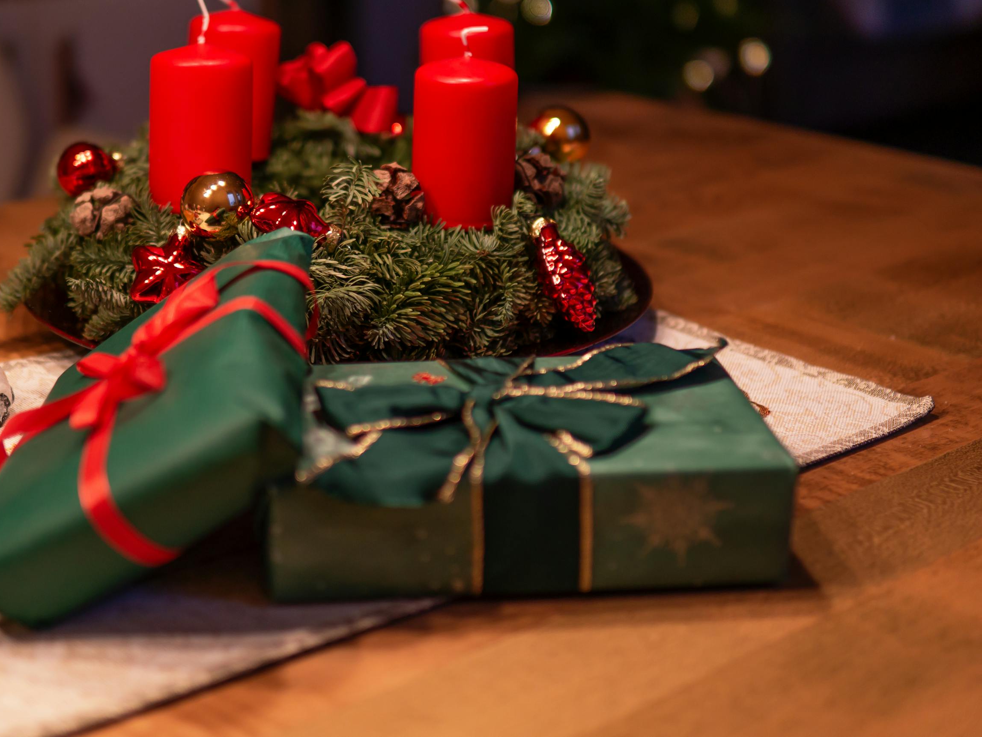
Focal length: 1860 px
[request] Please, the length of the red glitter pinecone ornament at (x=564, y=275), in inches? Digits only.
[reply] 2.6
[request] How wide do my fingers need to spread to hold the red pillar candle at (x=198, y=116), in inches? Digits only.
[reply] 2.2
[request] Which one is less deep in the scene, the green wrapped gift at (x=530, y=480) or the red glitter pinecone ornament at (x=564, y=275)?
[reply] green wrapped gift
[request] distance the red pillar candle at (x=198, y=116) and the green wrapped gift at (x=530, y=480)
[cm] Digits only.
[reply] 34.2
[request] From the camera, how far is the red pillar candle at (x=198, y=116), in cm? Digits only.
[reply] 103.4
